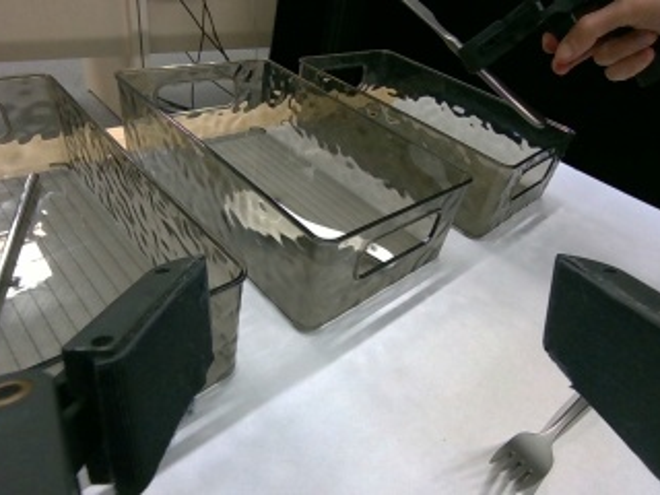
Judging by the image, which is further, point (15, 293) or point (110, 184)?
point (110, 184)

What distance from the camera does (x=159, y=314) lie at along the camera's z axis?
74 millimetres

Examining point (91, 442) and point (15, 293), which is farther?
point (15, 293)

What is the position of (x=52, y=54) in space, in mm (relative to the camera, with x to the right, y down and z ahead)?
(-783, -546, 1283)

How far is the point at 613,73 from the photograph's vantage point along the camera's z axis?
33.7 centimetres

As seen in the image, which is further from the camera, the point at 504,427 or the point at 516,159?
the point at 516,159

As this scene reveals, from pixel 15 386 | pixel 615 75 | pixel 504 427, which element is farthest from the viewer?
pixel 615 75

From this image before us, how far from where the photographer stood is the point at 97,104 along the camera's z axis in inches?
61.89

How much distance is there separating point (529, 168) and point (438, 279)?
134 millimetres

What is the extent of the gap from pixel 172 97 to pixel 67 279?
0.204 metres

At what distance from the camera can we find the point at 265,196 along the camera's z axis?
0.261 m

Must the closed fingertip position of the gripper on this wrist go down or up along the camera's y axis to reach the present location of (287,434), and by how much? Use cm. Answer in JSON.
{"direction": "down", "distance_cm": 8.9}

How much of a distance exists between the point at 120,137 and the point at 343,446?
0.352 m

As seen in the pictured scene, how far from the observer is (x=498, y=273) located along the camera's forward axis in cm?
36.6

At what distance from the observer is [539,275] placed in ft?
1.225

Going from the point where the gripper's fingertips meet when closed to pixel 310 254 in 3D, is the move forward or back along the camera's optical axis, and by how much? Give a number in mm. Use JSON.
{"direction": "forward", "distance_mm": 133}

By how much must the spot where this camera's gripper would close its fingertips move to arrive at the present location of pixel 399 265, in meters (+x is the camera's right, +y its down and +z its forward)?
(0.036, 0.005, 0.205)

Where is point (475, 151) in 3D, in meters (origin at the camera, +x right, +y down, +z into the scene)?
(0.121, -0.080, 0.368)

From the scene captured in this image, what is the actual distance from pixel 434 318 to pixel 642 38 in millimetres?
248

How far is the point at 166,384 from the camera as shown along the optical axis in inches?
2.98

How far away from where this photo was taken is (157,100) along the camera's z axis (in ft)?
1.319

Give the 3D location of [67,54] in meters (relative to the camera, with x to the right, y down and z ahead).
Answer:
(-0.758, -0.557, 1.309)

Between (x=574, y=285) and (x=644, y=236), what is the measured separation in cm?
46.6

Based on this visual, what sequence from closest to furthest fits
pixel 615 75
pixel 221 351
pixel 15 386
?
pixel 15 386 → pixel 221 351 → pixel 615 75

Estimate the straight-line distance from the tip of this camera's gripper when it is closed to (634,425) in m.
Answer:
0.060

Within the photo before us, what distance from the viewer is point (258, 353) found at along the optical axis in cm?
26.7

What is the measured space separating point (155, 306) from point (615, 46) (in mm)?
376
